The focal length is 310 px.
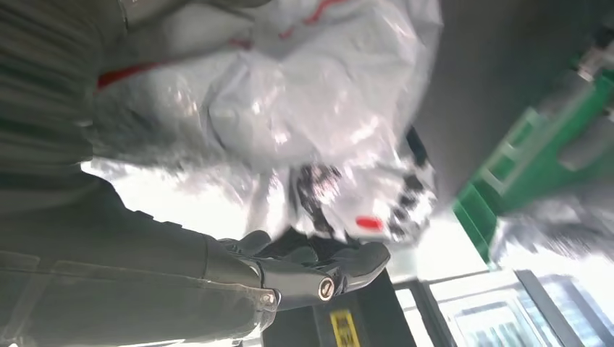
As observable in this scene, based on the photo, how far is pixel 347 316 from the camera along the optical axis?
0.856ft

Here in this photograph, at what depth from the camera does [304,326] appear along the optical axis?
9.92 inches

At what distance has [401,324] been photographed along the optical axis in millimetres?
262

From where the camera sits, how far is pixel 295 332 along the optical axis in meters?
0.25

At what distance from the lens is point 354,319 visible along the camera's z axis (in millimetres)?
260
